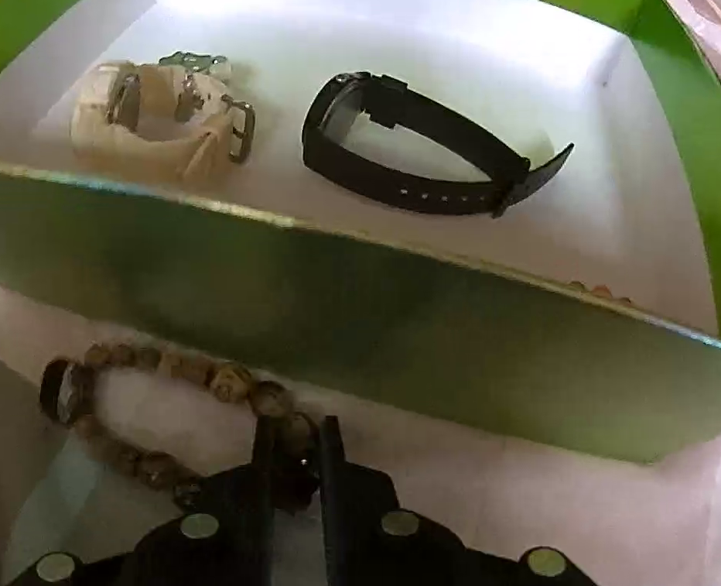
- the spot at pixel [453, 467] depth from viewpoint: 123 millimeters
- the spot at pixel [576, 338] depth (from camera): 75 millimeters
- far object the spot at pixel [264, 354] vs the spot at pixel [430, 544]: the spot at pixel [264, 354]
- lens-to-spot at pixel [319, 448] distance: 110 millimeters
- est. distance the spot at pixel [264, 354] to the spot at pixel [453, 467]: 60 millimeters
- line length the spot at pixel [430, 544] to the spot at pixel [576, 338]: 44 millimeters
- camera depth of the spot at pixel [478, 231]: 161 millimeters
